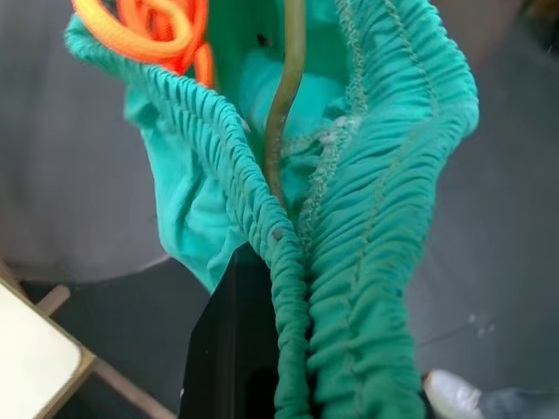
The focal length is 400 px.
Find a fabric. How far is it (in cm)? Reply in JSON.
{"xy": [385, 104], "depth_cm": 8.6}
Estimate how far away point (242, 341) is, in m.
0.062
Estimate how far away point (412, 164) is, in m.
0.071
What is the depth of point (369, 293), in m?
0.061
